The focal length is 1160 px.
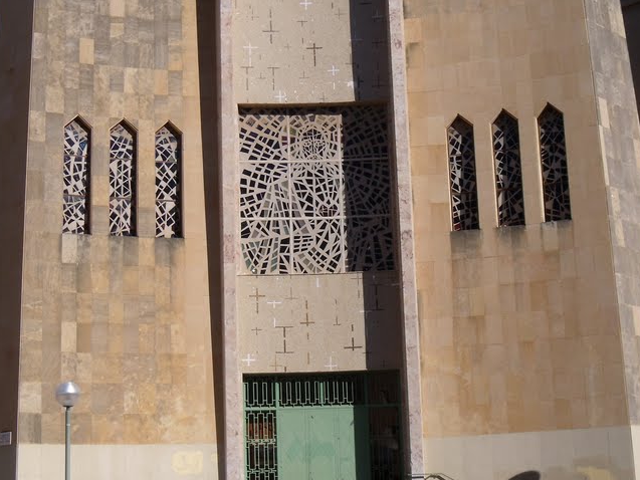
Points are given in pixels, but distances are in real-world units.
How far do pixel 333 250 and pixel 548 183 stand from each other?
14.9 feet

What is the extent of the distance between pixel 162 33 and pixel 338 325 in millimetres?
7030

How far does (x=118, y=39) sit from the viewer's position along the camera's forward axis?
77.7 ft

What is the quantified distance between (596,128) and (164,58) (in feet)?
29.1

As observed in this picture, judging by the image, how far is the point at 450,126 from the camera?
2402 cm

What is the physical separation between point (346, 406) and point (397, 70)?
22.5ft

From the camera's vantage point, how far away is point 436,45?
2427cm

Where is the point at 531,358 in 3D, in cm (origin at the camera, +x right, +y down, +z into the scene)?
(410, 230, 2255)

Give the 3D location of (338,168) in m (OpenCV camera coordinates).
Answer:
(0.37, -1.48, 24.06)

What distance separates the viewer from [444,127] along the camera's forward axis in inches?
942

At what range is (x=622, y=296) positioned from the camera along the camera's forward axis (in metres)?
22.4

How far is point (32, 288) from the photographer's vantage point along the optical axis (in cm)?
2185

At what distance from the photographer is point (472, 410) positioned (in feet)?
74.3

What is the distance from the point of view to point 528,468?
22191 millimetres

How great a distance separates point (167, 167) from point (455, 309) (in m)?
6.49

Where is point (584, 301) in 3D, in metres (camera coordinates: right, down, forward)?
(5.10, 1.19, 22.49)

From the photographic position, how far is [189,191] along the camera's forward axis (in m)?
23.5

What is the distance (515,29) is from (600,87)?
2115 mm
